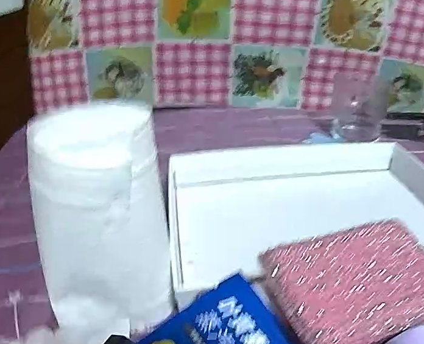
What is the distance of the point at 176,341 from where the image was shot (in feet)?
0.589

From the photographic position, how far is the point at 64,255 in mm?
212

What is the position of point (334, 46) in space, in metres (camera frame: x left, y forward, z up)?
(-0.190, 0.568, 0.212)

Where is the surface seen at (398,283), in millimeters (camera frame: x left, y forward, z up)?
(-98, 174, -58)

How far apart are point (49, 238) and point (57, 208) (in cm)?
2.5

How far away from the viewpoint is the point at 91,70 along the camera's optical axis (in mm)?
611

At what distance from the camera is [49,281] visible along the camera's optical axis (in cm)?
22.5

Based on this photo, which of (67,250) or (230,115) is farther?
(230,115)

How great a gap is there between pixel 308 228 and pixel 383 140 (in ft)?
0.886

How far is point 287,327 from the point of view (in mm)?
178

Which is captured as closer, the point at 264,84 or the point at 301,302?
the point at 301,302

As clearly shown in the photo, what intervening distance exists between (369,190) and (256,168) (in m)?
0.129

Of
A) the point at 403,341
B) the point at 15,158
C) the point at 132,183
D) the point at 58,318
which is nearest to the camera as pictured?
the point at 403,341

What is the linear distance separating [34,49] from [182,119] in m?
0.303

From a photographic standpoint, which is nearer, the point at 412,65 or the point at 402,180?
the point at 402,180

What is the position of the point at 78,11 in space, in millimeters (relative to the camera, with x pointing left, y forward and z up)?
(229, 551, 267)

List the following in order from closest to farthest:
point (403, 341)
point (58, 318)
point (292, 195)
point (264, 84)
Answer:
1. point (403, 341)
2. point (58, 318)
3. point (292, 195)
4. point (264, 84)

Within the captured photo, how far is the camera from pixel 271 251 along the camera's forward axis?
202 millimetres

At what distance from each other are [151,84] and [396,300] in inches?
21.63

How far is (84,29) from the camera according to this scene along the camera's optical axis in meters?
0.570

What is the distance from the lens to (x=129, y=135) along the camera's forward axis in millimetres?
197

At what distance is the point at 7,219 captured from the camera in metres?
0.392

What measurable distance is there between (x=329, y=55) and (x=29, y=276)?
1.750 ft
